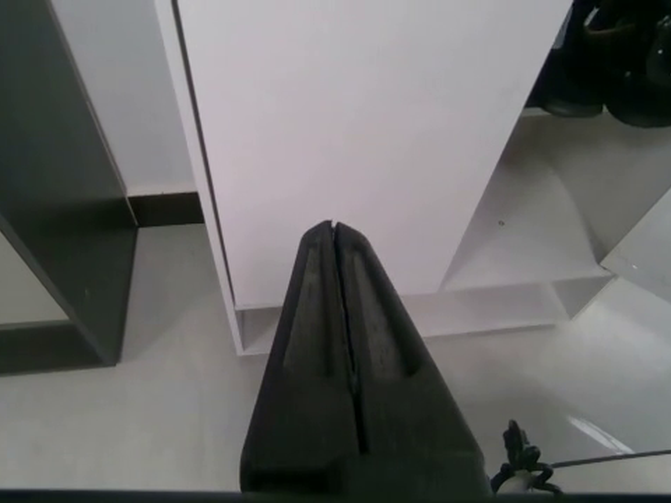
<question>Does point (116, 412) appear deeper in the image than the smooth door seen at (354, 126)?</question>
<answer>yep</answer>
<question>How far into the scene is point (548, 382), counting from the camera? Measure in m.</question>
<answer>0.715 m</answer>
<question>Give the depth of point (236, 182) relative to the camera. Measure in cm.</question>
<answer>40.4 cm</answer>
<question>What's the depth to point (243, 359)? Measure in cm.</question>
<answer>67.9 cm</answer>
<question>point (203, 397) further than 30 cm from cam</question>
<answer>yep</answer>
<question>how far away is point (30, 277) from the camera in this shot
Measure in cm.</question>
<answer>44.7 cm</answer>
